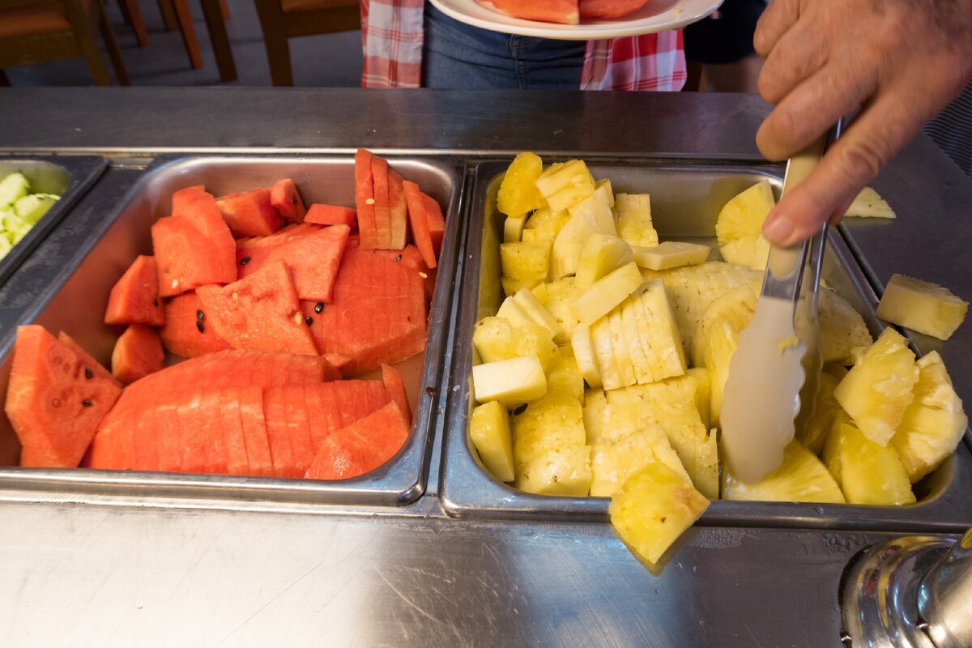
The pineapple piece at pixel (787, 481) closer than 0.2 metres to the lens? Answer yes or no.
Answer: no
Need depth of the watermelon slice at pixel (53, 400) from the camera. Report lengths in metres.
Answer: From the lens, the watermelon slice at pixel (53, 400) is about 0.552 metres away.
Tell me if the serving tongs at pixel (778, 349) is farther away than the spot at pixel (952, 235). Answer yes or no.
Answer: no
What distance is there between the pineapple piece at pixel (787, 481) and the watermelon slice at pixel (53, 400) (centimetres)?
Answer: The vector from the pineapple piece at pixel (787, 481) to the watermelon slice at pixel (53, 400) has a length of 48.4 centimetres.
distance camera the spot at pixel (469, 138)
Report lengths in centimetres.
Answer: The distance between the lens and the spot at pixel (469, 138) is 75.9 centimetres.
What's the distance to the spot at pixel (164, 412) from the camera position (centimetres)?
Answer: In this image, the depth of the spot at pixel (164, 412) is roughly 54.8 centimetres.
